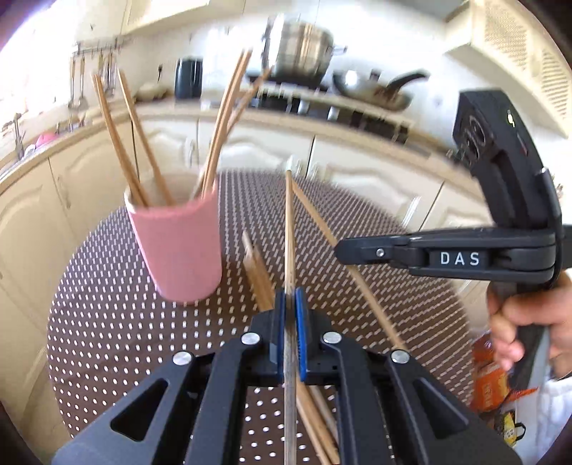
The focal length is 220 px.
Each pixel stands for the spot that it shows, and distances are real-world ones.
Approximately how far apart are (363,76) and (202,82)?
1054 mm

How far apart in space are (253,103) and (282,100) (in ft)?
0.388

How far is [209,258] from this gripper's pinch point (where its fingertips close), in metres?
0.095

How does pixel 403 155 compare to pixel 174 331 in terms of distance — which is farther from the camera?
pixel 403 155

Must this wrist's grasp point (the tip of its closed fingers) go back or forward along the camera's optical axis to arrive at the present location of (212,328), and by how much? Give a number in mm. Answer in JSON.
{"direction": "forward", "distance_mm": 58}

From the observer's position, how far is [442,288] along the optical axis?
268 mm

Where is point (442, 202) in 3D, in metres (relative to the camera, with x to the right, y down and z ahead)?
(0.487, -0.116, 0.563)

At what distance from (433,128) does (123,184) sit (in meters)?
1.568

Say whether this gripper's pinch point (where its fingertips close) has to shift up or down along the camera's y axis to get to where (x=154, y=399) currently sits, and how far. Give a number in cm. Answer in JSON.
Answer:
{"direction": "down", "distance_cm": 1.8}

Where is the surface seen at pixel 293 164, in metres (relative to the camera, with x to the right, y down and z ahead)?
(0.018, -0.232, 0.650)

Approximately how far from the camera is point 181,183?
194 millimetres

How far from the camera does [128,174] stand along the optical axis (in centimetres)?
14.4

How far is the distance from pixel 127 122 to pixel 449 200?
1.277 metres

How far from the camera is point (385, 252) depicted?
0.367ft

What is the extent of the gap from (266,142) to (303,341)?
25.60 inches

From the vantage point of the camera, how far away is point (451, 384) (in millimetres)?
154

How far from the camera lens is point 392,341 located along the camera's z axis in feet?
0.653

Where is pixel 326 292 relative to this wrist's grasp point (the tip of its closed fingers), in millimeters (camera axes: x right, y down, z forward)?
(44, 25, 112)

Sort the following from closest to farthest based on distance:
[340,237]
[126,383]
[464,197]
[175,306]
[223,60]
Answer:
[126,383]
[175,306]
[340,237]
[464,197]
[223,60]

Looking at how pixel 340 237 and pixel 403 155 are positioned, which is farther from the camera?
pixel 403 155

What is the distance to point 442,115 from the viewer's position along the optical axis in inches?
31.48

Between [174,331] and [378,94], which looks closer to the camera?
[174,331]

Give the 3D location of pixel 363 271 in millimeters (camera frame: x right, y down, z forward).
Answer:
(99, 41, 276)

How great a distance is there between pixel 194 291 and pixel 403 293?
25.0 centimetres

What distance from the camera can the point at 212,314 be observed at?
0.200 m

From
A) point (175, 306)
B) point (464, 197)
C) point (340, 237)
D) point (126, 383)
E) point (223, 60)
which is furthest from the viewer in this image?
point (223, 60)

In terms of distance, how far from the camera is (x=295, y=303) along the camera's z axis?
11.5 centimetres
